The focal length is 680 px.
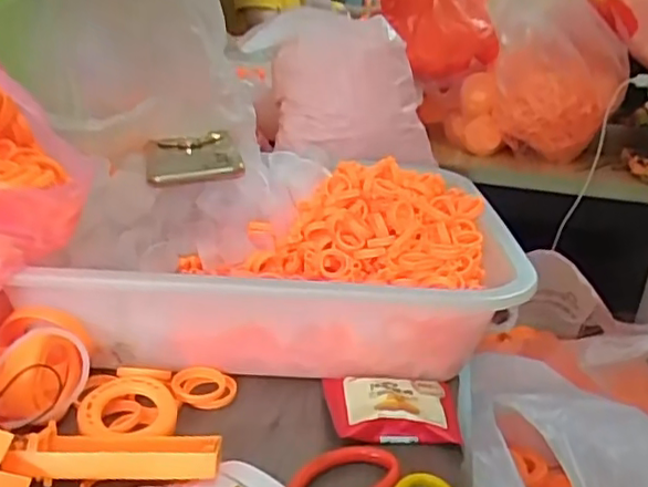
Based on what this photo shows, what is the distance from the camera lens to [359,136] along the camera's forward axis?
86.6 cm

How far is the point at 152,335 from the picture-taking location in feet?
1.465

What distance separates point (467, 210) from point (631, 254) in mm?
620

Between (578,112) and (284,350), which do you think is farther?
(578,112)

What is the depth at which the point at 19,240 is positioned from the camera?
408 millimetres

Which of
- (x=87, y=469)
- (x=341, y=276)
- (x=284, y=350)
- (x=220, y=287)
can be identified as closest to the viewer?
(x=87, y=469)

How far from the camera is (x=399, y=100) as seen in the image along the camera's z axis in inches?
34.95

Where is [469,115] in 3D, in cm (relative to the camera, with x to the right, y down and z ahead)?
(22.4, -19.7, 104.6)

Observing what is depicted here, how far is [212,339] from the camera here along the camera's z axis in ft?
1.465

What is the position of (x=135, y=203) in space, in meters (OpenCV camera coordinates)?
(-0.152, -0.033, 0.549)

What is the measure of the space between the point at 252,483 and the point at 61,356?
0.145 metres

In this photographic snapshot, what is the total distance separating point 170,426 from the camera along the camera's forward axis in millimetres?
410

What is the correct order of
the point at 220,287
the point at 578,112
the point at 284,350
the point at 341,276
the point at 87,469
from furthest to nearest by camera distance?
1. the point at 578,112
2. the point at 341,276
3. the point at 284,350
4. the point at 220,287
5. the point at 87,469

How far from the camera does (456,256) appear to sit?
19.68 inches

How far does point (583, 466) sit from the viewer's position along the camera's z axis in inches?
21.09

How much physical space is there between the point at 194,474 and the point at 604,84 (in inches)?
37.81

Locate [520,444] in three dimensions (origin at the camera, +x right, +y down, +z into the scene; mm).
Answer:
(227, 232, 785)

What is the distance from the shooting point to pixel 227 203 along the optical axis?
0.577 metres

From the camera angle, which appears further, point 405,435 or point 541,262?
point 541,262

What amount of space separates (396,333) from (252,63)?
0.760 m

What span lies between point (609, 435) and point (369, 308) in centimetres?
27.0

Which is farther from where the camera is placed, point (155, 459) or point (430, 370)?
point (430, 370)

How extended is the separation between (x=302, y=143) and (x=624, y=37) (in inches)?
21.70
